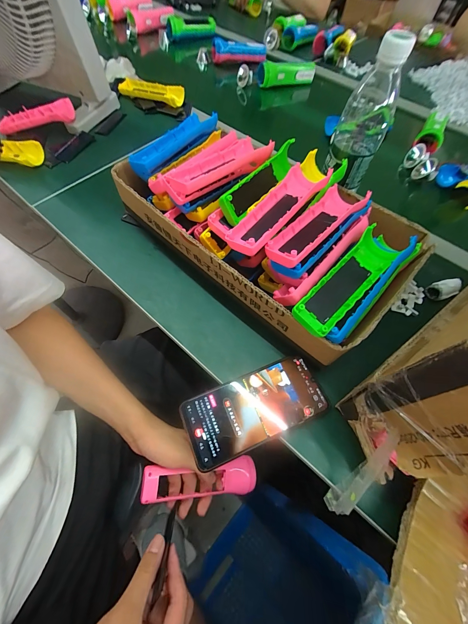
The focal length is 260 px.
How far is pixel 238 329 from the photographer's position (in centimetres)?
36.0

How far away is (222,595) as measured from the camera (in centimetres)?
76.7

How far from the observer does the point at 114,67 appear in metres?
0.684

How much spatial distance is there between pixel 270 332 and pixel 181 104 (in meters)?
0.617

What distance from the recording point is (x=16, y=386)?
0.896 feet

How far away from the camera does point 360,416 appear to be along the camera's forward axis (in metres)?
0.261

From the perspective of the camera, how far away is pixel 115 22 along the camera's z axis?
3.058ft

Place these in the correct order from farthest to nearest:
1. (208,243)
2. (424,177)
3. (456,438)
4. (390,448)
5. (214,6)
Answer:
(214,6) → (424,177) → (208,243) → (390,448) → (456,438)

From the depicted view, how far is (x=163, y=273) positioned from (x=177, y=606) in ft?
1.282

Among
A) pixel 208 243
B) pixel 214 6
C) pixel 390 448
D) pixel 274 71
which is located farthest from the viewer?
pixel 214 6

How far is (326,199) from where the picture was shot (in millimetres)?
325

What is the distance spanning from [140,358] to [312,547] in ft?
2.672

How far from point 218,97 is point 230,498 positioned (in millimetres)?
1358

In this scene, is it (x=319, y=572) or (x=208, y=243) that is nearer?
(x=208, y=243)

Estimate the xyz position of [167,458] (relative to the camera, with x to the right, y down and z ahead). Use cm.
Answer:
(-8.5, 18.8, 32.8)

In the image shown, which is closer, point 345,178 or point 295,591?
point 345,178

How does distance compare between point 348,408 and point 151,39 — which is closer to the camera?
point 348,408

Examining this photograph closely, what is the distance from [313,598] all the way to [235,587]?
231mm

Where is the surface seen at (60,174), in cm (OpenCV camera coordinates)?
(-35.2, -27.8, 51.9)

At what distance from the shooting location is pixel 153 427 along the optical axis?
0.340 m

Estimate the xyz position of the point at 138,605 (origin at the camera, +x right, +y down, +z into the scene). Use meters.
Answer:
(-0.091, 0.278, 0.243)

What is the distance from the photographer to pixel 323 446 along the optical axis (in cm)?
30.1

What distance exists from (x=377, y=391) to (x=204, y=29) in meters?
1.269
